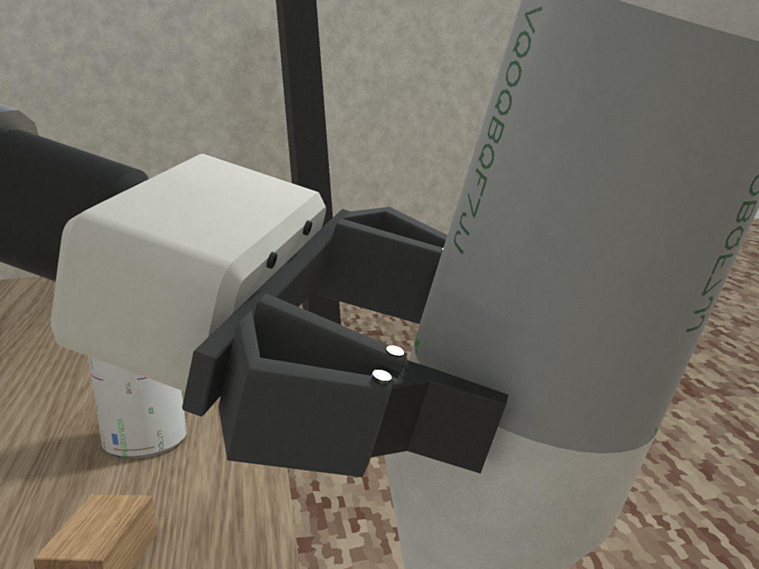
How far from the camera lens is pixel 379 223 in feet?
1.11

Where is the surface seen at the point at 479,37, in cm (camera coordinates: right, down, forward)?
(55.1, -135.5, 498.4)

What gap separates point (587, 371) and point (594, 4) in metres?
0.09

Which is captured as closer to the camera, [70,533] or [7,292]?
[70,533]

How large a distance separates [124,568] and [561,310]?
583 millimetres

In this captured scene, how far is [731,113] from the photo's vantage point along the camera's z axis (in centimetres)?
20.5

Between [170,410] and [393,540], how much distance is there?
155.3cm

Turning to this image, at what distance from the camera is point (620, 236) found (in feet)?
0.71

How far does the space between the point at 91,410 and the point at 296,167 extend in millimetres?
2260

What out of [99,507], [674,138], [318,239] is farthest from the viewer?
[99,507]

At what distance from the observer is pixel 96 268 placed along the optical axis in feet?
0.80

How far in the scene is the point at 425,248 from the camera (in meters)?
0.31

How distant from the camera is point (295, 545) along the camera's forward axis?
2.440ft

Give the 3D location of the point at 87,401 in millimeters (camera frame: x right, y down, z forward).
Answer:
(-345, 139, 1077)

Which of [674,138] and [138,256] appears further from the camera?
[138,256]

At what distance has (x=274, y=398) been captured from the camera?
0.698ft

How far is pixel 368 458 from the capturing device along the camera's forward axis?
8.91 inches

